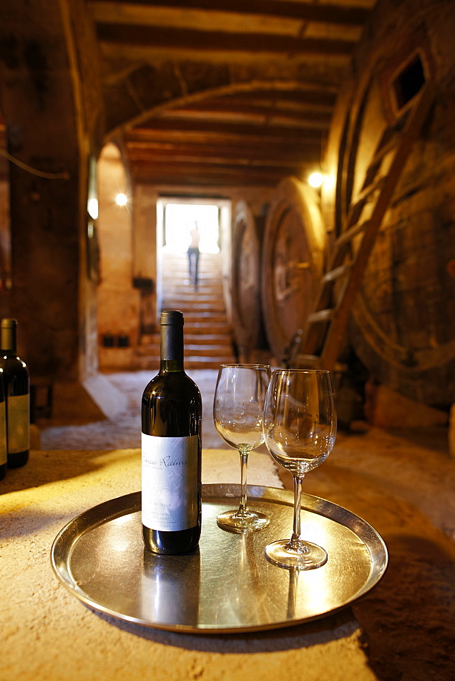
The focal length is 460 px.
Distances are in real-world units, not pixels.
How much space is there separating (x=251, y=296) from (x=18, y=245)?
3083mm

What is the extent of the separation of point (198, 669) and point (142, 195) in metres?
8.62

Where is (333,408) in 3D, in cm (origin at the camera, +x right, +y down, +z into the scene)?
(15, 10, 65)

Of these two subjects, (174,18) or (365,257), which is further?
(174,18)

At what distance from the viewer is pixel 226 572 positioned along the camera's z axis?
58 cm

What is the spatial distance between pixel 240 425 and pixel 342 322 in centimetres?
225

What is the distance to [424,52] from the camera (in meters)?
2.42

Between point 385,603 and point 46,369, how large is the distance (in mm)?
2949

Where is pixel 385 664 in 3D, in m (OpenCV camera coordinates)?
(0.41, 0.85, 1.21)

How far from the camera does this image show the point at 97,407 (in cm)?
367

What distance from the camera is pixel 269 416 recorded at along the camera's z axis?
0.65 m

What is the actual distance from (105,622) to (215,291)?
976cm

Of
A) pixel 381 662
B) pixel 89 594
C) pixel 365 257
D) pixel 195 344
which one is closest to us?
pixel 89 594

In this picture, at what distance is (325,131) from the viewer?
591 centimetres

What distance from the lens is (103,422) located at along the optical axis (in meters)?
3.57

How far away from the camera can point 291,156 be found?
6.83 meters

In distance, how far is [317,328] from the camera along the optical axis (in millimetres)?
3465

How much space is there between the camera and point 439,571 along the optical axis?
1610 millimetres

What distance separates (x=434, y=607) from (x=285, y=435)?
1196 millimetres

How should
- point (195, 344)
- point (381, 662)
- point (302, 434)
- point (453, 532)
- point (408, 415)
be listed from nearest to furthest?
point (302, 434) → point (381, 662) → point (453, 532) → point (408, 415) → point (195, 344)

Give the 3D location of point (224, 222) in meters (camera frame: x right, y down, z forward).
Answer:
(-0.07, -2.52, 9.78)

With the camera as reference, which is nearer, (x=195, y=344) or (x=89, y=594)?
(x=89, y=594)

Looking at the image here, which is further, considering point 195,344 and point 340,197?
point 195,344
